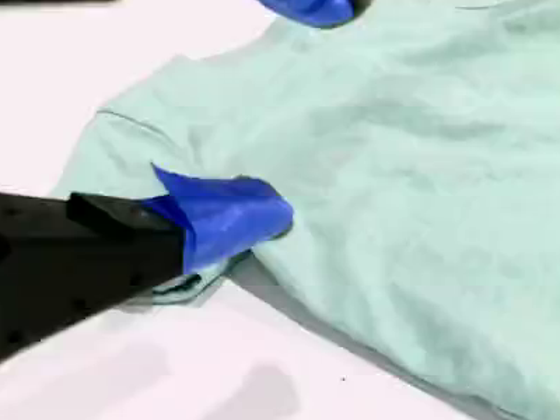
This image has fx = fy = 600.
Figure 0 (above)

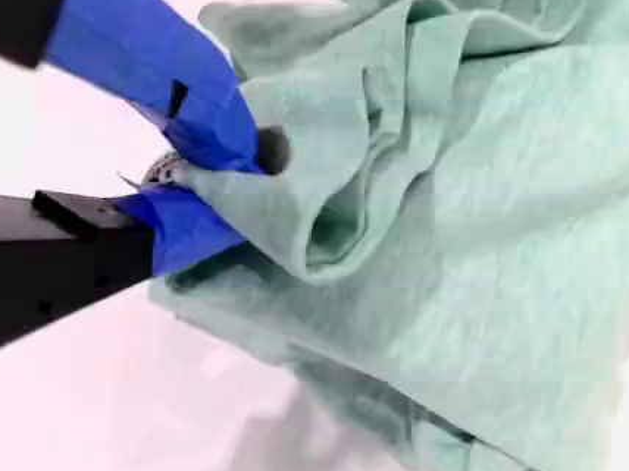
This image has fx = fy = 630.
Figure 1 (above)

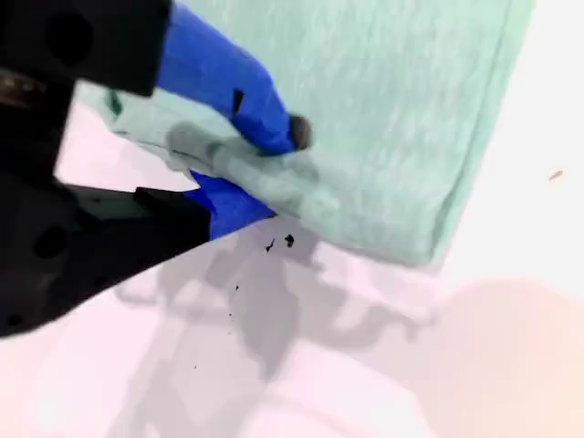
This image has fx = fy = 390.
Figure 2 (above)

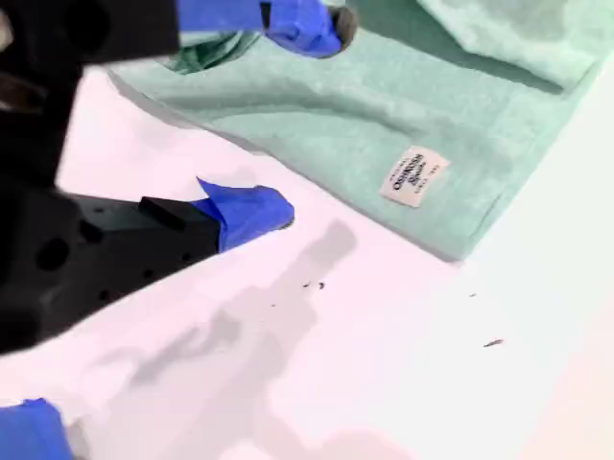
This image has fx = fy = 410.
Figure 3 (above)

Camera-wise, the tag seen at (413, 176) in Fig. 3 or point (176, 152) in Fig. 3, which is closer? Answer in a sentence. The tag seen at (413, 176) in Fig. 3 is closest.
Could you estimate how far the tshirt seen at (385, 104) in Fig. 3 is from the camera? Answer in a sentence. I'd estimate 18.7 centimeters.
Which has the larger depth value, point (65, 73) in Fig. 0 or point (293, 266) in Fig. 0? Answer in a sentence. The farther one is point (65, 73) in Fig. 0.
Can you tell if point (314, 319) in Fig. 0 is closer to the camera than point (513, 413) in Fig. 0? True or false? false
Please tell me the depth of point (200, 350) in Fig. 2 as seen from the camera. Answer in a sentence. It's about 14.9 centimeters away.
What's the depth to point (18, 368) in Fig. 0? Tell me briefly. Approximately 16.6 centimeters.
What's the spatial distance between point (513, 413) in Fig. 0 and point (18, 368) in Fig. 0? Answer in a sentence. The distance is about 12.5 centimeters.
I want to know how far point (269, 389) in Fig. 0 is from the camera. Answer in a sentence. The depth is 15.1 centimeters.
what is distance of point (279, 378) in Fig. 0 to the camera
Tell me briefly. Depth: 15.3 centimeters.
